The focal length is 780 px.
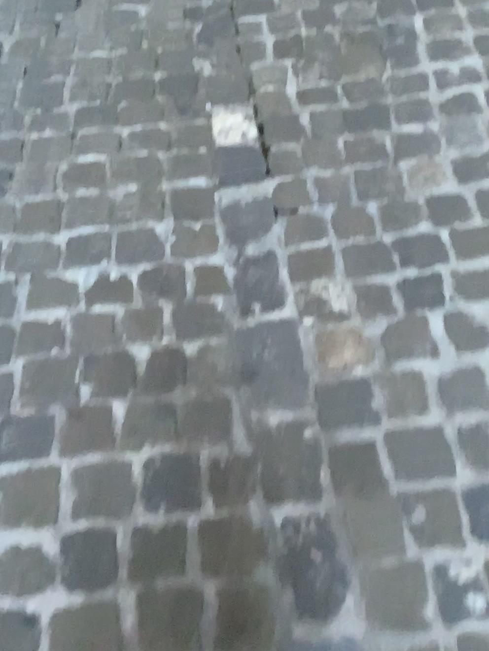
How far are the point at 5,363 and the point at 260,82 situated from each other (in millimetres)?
943

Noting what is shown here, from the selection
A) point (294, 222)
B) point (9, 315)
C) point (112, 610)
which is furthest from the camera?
point (294, 222)

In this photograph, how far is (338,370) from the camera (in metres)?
1.38

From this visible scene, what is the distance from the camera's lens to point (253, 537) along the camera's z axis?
1.21 metres

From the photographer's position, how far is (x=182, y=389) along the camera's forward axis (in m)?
1.38

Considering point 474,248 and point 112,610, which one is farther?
point 474,248

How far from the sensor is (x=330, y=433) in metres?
1.31

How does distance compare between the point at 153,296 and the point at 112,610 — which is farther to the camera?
the point at 153,296

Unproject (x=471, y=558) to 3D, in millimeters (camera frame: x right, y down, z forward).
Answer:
(331, 340, 1155)

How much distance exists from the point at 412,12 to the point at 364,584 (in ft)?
4.92

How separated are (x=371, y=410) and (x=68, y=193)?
0.83m

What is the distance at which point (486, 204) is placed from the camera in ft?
5.15

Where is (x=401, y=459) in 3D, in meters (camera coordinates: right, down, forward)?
(0.25, 0.21, 1.27)

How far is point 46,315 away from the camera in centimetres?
149

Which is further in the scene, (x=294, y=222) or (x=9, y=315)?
(x=294, y=222)

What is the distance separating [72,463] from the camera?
4.28 ft

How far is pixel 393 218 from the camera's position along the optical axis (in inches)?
61.9

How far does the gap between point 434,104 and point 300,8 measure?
1.78 feet

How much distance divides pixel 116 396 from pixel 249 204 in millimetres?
522

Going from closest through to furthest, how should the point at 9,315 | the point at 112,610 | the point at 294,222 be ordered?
1. the point at 112,610
2. the point at 9,315
3. the point at 294,222

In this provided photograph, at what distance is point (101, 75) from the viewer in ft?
6.41

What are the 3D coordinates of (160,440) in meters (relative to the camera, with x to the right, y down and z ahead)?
(-0.14, 0.19, 1.32)

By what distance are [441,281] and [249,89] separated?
74 cm
